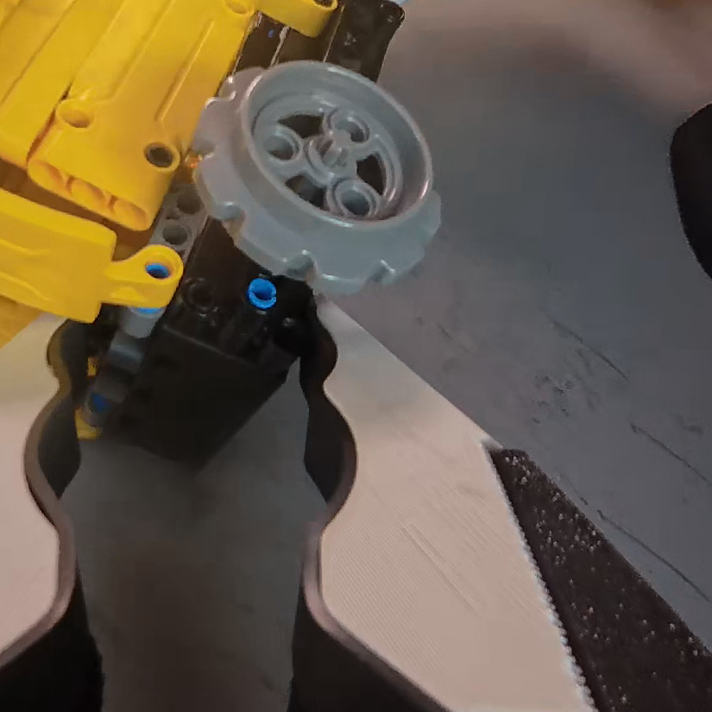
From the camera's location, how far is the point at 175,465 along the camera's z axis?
17.7 centimetres

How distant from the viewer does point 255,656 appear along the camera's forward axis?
161 millimetres

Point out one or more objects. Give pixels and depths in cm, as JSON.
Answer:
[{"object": "yellow brick model", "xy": [5, 104], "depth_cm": 10.6}, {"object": "large grey toothed wheel", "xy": [315, 176], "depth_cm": 10.2}]

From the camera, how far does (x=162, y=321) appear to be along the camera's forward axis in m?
0.11

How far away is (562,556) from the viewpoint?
0.09 metres

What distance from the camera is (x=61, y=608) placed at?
0.07 m

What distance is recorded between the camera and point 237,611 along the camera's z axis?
0.539 feet

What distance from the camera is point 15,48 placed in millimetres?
112

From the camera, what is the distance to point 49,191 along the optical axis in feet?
0.37
